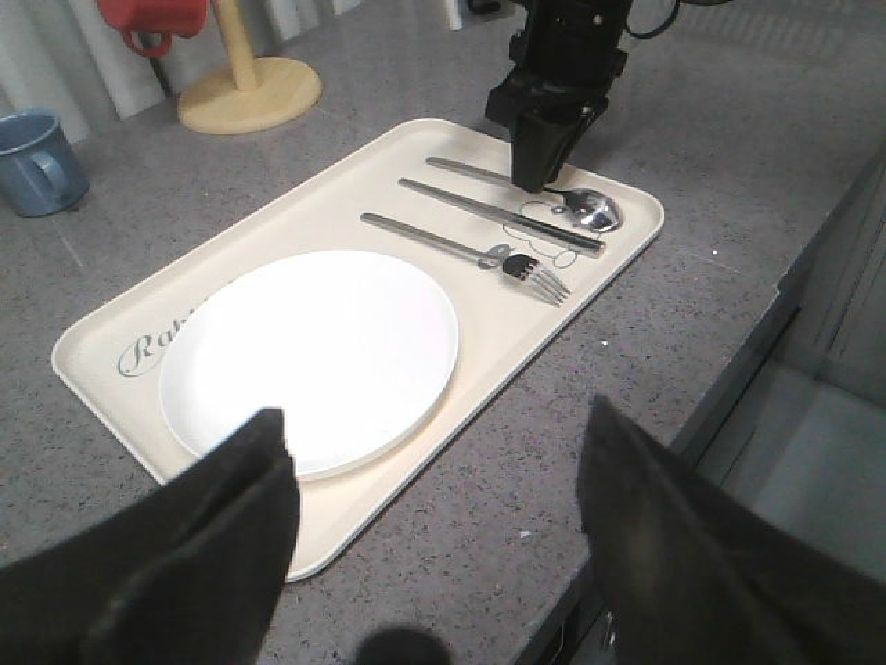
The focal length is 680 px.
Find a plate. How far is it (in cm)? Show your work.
Position in the image: (337, 338)
Opposite edges: (162, 365), (453, 365)
Size in the image = 453 - 162 = 291 px
Real size ≈ 18.2 cm
Distance = focal length · real size / size in the image = 680 · 18.2 / 291 = 42.5 cm
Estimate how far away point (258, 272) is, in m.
0.480
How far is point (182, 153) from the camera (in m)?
0.662
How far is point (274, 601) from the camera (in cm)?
10.3
